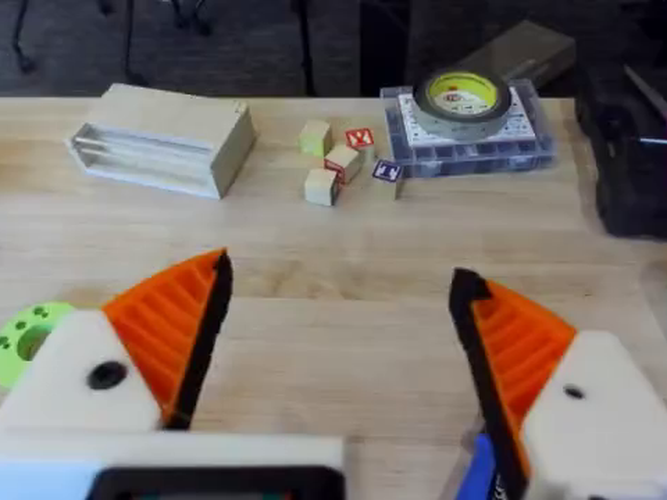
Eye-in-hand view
Input: Give the depth of the surface at (199, 59) relative to the camera. Use a full sentence.
Output: The range from the camera to the surface at (199, 59) is 228.9 centimetres.
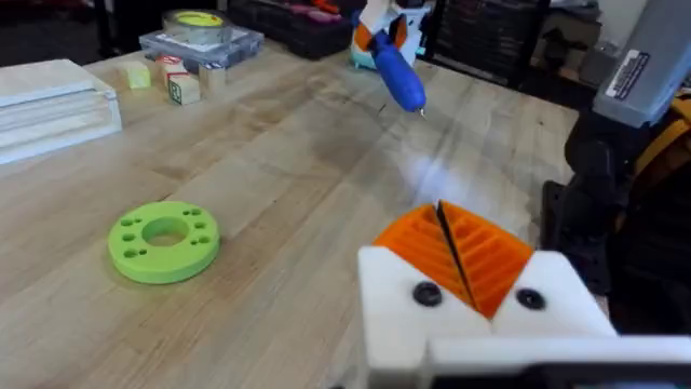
Input: Give the depth of the surface at (526, 225) relative to the camera. Use a full sentence.
Output: The range from the camera to the surface at (526, 225) is 48.5 centimetres.
